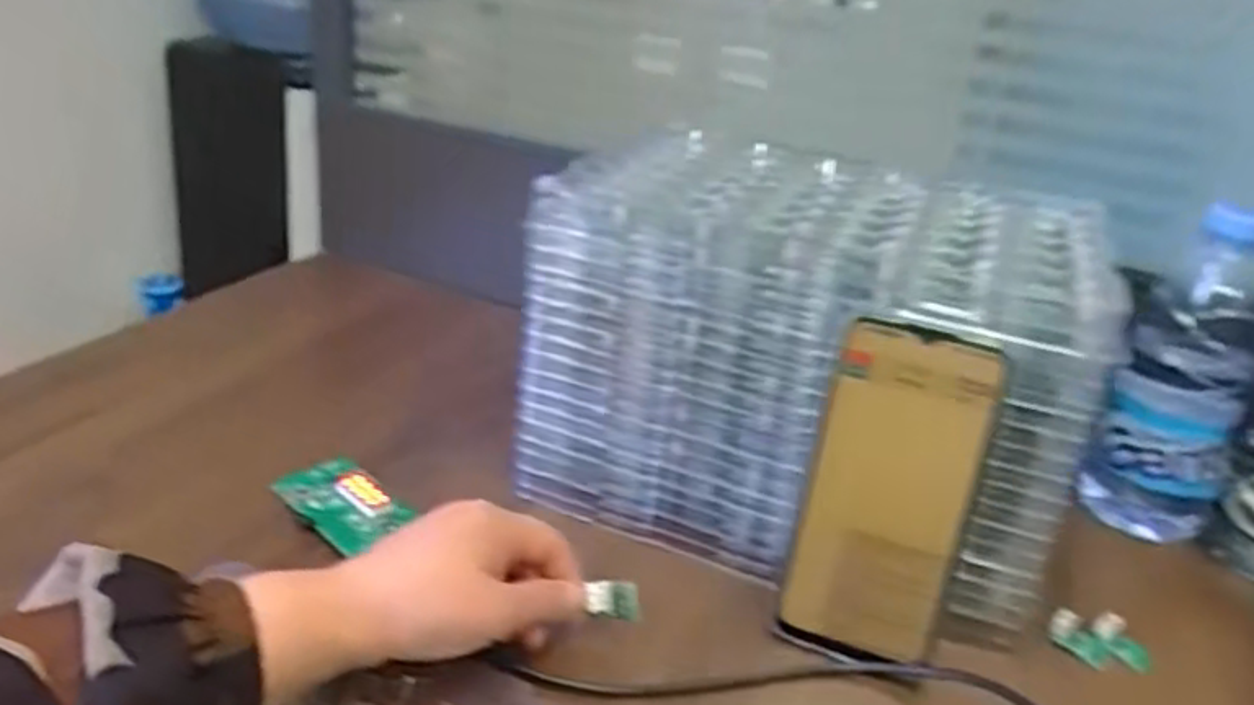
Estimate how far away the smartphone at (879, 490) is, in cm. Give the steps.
Opposite edges: (933, 329), (844, 656)
Physical size parallel to the image plane ≈ 15.6 cm
Size in pixels = √((933 - 844)² + (656 - 329)²) = 339 px
Focal length ≈ 970 px
Depth = focal length × physical size / size in pixels = 970 × 15.6 / 339 = 44.6 cm
